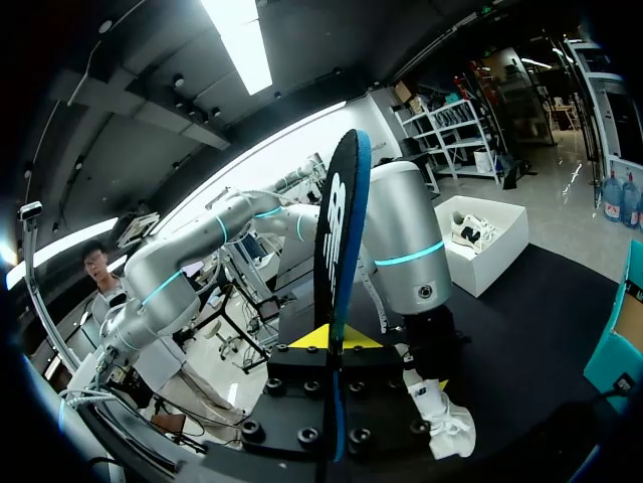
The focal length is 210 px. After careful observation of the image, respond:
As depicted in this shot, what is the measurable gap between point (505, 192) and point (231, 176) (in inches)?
206.32

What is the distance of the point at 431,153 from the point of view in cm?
412.8

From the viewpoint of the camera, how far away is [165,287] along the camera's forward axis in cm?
30.4

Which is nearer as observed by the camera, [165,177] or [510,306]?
[510,306]

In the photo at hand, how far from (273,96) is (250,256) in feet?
11.36

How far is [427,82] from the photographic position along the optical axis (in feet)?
7.86

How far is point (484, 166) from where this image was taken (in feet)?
8.66

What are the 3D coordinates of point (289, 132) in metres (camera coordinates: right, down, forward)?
(-1.054, -2.585, 4.158)

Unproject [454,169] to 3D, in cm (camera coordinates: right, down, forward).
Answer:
(234.0, -155.1, 352.6)

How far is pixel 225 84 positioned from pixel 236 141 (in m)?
1.81

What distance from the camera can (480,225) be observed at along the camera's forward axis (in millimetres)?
615

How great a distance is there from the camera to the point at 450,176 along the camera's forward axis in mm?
3872

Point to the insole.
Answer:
[337, 231]

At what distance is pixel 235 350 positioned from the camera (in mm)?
2271

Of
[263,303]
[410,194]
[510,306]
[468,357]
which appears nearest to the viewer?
[410,194]

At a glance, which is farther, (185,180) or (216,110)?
(185,180)

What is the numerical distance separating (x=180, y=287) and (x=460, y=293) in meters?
0.72

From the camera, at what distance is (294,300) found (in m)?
1.06
